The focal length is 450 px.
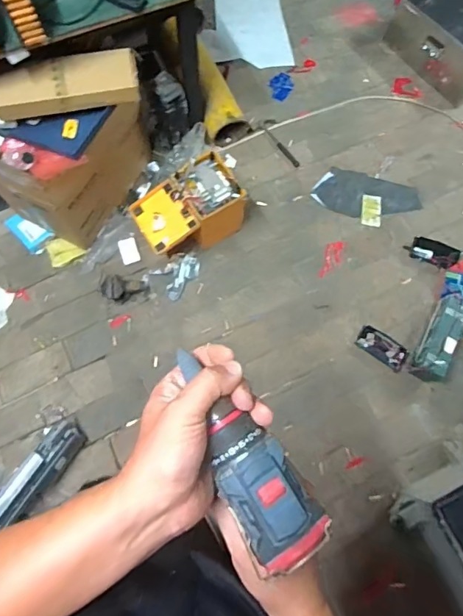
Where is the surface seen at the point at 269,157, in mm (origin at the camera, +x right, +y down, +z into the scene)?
(146, -589, 1674)

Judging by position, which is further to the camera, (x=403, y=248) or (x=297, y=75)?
(x=297, y=75)

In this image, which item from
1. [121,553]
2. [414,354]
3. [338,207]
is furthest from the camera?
[338,207]

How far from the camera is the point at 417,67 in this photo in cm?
185.2

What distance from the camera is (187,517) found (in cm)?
37.0

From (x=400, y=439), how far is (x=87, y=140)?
4.152 ft

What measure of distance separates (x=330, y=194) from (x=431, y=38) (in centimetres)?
75.2

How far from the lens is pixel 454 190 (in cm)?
170.0

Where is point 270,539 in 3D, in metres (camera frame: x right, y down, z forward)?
(0.026, 0.158, 0.356)

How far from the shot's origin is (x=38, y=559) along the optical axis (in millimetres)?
343

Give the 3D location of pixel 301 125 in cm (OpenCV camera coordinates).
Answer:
(28.7, -75.3, 175.0)

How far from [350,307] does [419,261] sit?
0.986ft

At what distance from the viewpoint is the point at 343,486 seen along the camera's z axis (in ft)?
4.808

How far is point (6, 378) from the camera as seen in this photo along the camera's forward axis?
1514 mm

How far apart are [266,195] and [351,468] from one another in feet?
3.075

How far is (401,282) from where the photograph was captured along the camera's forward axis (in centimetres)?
159.5

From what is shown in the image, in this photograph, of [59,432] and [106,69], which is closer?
[106,69]

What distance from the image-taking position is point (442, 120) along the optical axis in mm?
1742

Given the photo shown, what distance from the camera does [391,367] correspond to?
4.939ft

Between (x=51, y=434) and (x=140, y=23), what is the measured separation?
1548 mm

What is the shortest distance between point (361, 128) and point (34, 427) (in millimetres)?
1605

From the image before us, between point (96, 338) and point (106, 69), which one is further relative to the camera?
point (96, 338)

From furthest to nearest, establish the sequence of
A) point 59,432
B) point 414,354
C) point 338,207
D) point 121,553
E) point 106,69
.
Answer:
point 338,207 → point 414,354 → point 59,432 → point 106,69 → point 121,553
